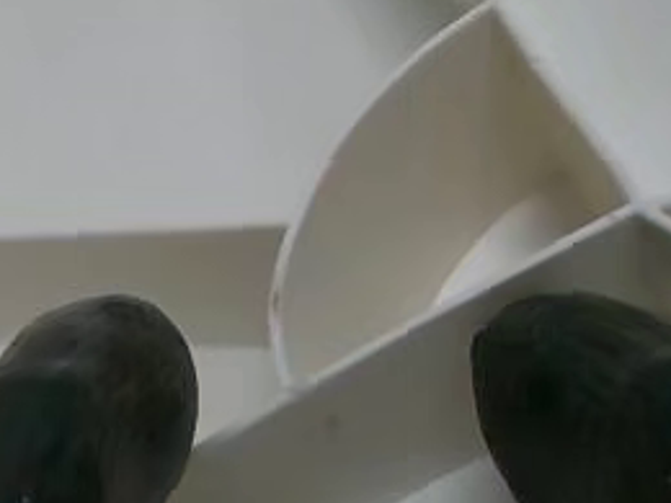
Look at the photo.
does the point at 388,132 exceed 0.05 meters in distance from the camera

yes

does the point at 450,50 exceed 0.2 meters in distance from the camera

no

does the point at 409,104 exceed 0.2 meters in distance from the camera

no

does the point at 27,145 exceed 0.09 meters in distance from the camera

yes

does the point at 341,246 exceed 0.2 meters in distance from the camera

no

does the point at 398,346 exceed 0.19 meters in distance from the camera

no

